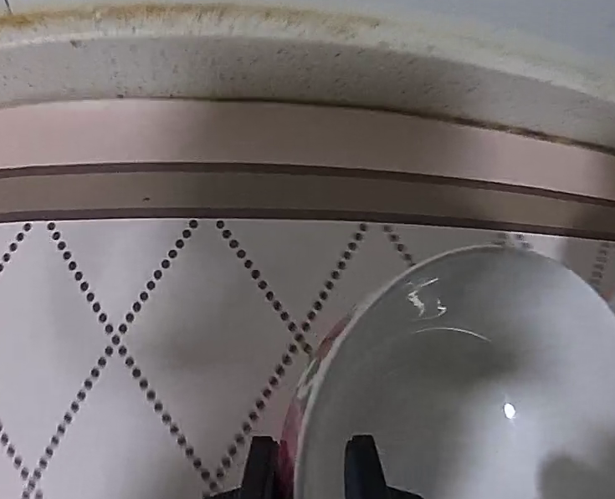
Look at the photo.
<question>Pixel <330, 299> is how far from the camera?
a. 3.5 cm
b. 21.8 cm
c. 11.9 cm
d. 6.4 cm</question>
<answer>b</answer>
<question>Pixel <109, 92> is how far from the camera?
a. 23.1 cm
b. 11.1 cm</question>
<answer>a</answer>
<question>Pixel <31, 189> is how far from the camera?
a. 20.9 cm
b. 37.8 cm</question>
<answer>a</answer>
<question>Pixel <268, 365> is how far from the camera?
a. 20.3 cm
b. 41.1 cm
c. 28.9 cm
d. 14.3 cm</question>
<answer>a</answer>
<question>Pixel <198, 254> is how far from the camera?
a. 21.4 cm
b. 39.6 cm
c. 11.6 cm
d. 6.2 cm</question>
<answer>a</answer>
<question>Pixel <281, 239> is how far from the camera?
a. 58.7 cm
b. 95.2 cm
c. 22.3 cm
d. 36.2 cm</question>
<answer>c</answer>
